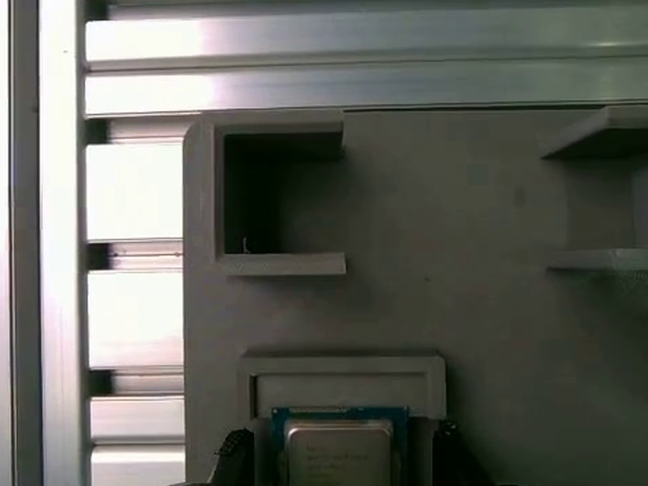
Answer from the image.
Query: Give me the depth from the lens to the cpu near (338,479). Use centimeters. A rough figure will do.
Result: 15
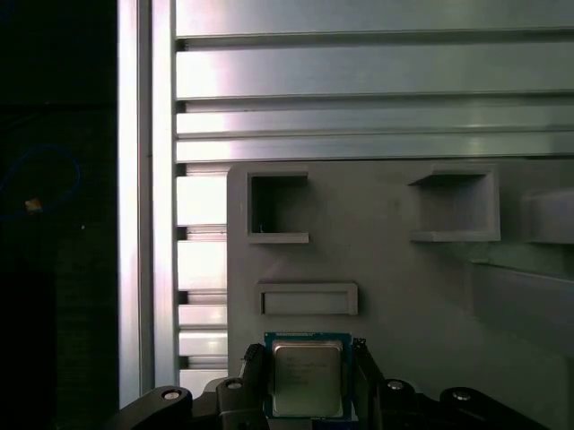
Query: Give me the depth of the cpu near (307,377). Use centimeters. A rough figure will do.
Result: 14
